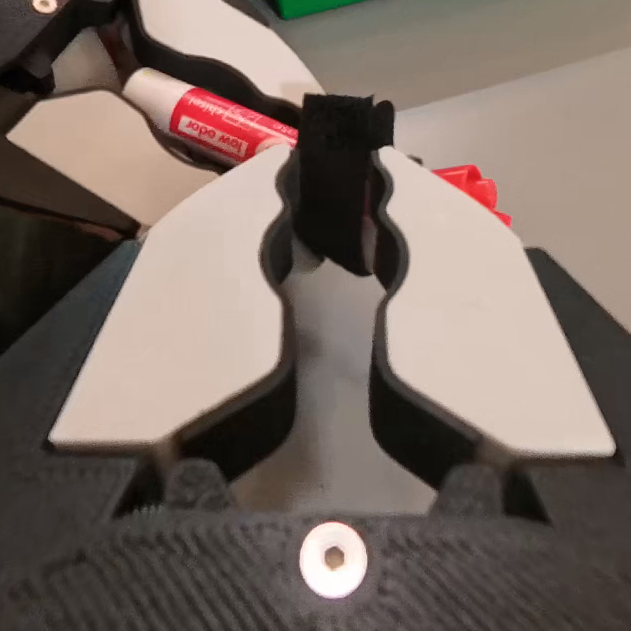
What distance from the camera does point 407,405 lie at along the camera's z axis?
0.246ft

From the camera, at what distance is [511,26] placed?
27.8 cm

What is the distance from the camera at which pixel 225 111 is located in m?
0.148

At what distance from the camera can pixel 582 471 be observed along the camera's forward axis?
6.8 centimetres

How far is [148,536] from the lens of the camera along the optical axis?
59 millimetres

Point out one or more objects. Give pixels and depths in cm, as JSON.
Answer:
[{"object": "red-labelled marker", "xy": [207, 121], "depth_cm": 14.8}, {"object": "strap", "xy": [337, 195], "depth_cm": 14.3}]

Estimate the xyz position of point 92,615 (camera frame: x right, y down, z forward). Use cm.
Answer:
(-1.9, 2.4, 5.5)

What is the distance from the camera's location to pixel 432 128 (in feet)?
0.852

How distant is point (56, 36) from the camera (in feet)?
0.464

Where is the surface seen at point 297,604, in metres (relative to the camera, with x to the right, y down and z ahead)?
(-0.001, 0.023, 0.055)

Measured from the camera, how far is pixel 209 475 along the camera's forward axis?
0.067 metres
